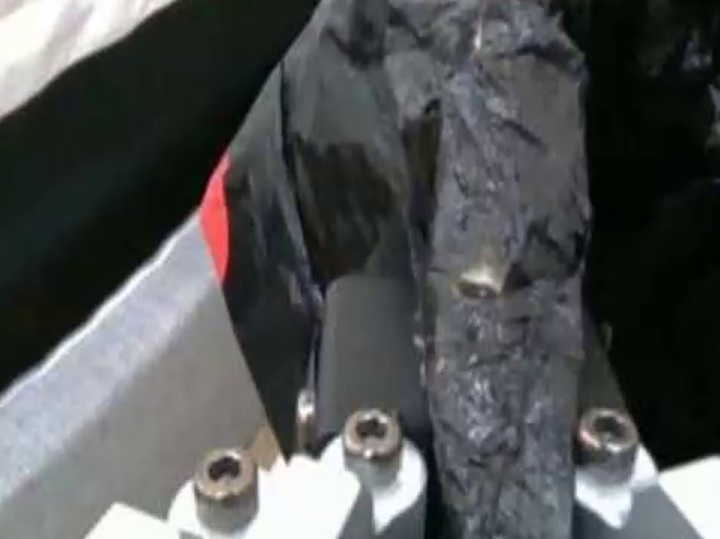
### How far is the black bag near (x=708, y=103) from where the picture was taken? Tell me briefly.
175 mm from the camera.

### Could you work out the distance between the point at (x=95, y=359) and the black bag near (x=708, y=103)? Tell me briefly.
About 394 mm.

### closer one? the point at (x=505, y=458) / the point at (x=35, y=204)
Answer in a sentence.
The closer one is the point at (x=505, y=458).

### Which is further off, the point at (x=211, y=333) or the point at (x=30, y=121)? Answer in a sentence.
The point at (x=211, y=333) sits farther back.

